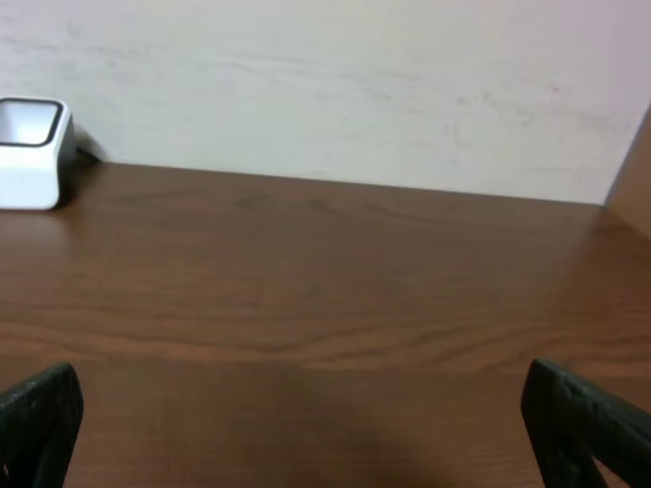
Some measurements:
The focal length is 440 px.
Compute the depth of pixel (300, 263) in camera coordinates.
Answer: 0.415 m
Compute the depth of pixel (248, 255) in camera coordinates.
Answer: 0.414 m
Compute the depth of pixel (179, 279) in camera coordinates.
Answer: 0.369 m
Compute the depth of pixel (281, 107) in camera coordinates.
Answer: 0.539 m
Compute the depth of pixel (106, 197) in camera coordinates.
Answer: 0.472 m
